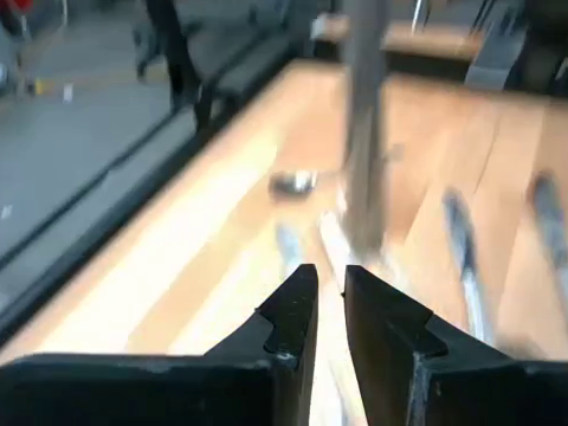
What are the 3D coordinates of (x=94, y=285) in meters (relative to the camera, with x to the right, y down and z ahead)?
(-0.194, 0.074, 0.387)

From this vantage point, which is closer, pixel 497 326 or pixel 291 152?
pixel 497 326

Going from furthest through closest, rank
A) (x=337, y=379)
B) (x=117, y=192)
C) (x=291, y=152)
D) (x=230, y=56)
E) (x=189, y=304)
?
(x=230, y=56), (x=117, y=192), (x=291, y=152), (x=189, y=304), (x=337, y=379)

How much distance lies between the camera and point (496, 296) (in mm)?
329

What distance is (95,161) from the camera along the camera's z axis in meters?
1.994

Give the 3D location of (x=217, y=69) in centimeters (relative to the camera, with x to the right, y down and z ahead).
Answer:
(-44.0, -94.4, 251.9)

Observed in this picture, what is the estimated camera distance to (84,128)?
223.1 centimetres

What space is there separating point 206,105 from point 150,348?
35.9 centimetres

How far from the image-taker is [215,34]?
289.9 centimetres

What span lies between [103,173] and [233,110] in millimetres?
1584

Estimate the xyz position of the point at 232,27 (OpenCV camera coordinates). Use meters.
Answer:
(-0.399, -1.433, 2.965)

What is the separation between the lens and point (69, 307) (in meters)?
0.373

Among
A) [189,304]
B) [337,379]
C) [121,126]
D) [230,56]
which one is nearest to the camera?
[337,379]

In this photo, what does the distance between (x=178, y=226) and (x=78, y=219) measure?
4.947 feet

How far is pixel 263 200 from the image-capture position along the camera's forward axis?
443 mm

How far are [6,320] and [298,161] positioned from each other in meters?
0.350

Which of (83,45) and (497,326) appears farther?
(83,45)

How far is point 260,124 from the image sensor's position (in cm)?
54.6

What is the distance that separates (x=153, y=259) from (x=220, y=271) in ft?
0.254

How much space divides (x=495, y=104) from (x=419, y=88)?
0.105 metres

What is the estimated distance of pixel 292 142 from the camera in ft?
1.674

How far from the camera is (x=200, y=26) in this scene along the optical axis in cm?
306.1

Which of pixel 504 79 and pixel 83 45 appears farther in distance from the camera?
pixel 83 45
